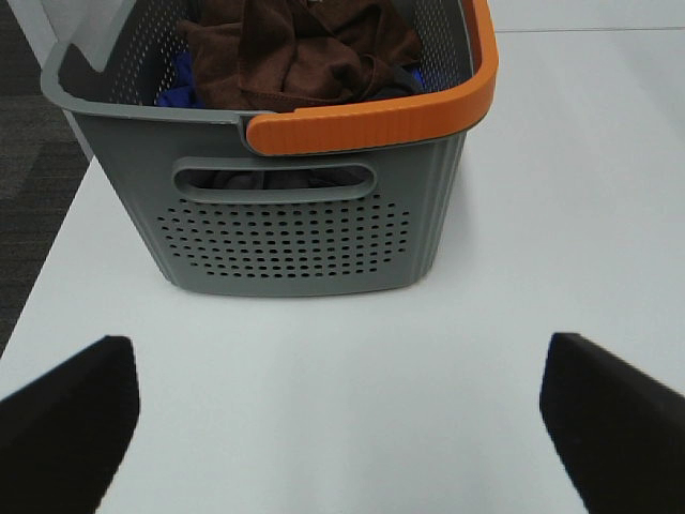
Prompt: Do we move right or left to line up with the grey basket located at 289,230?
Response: left

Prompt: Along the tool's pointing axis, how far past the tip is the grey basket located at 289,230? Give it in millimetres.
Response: 233 mm

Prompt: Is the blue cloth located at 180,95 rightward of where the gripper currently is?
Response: no

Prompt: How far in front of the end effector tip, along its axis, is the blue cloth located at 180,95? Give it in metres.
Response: 0.370 m

